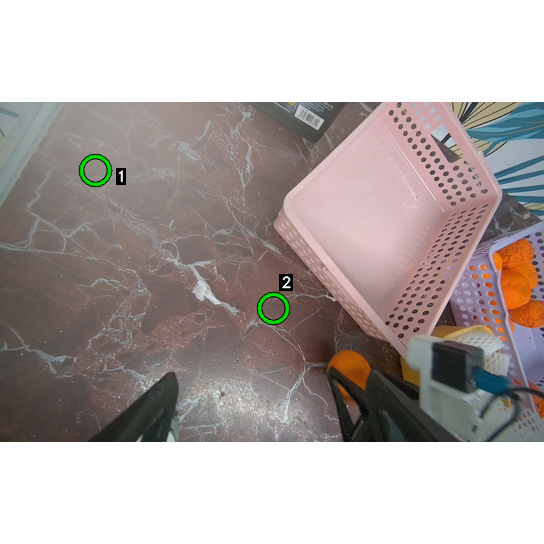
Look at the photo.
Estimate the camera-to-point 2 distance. 28.1 cm.
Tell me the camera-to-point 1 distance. 23.2 cm.
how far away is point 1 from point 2 27.7 cm.
